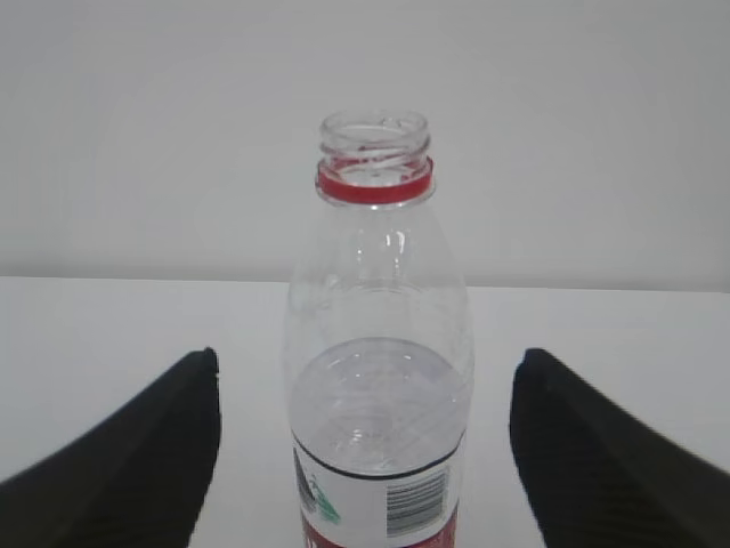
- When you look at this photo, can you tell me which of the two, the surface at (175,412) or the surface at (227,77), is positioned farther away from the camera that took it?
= surface at (227,77)
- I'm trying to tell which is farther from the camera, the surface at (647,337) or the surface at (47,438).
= surface at (647,337)
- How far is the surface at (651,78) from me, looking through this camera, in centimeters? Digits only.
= 38.7
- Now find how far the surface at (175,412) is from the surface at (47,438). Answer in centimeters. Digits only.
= 30.6
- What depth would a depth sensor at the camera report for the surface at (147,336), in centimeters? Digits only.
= 42.0
